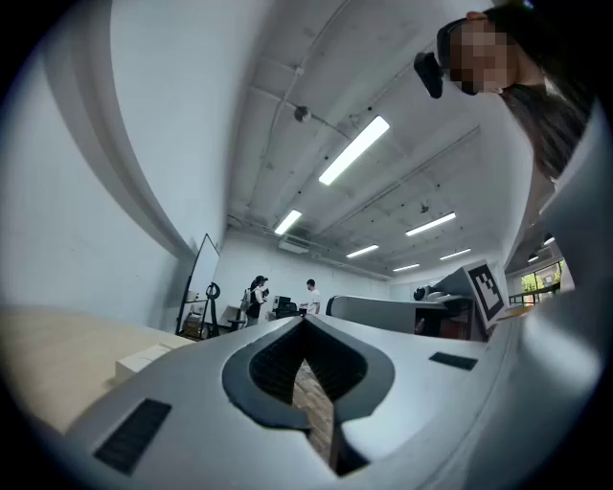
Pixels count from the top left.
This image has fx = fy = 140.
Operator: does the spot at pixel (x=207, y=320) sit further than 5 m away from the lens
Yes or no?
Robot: No.
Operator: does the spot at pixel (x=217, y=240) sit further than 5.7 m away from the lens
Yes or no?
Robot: No.
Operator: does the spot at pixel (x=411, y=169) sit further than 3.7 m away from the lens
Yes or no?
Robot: No.
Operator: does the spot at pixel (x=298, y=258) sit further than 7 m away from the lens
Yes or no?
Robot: No.
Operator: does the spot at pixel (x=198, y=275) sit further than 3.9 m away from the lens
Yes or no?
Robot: No.
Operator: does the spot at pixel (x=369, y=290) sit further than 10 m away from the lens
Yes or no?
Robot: No.
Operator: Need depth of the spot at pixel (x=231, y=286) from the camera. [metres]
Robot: 3.84 m.
